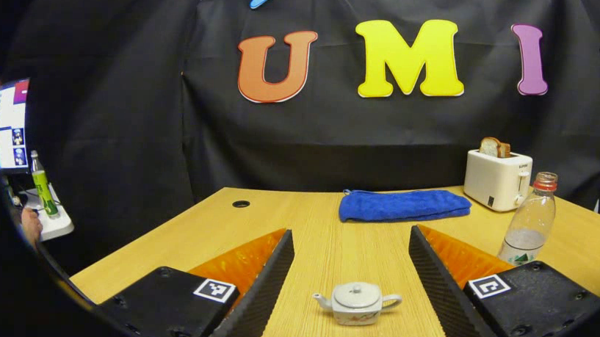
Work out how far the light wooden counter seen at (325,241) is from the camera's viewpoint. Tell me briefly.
Estimated at 47.9cm.
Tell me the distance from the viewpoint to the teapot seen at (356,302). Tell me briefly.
20.4cm or so.
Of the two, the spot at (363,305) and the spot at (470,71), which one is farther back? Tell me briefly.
The spot at (470,71).
